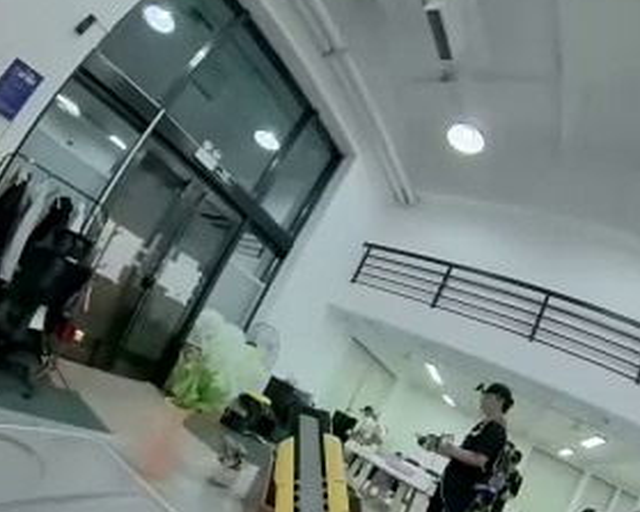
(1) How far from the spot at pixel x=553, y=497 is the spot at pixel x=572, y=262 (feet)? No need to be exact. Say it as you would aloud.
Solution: Eighteen feet.
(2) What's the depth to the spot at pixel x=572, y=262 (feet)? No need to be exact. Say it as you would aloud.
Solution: Fifteen feet.
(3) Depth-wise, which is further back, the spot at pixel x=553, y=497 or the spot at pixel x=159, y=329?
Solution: The spot at pixel x=553, y=497.
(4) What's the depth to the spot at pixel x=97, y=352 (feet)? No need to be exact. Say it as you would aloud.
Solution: Eleven feet.
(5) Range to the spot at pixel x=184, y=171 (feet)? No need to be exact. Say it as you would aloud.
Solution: Thirteen feet.
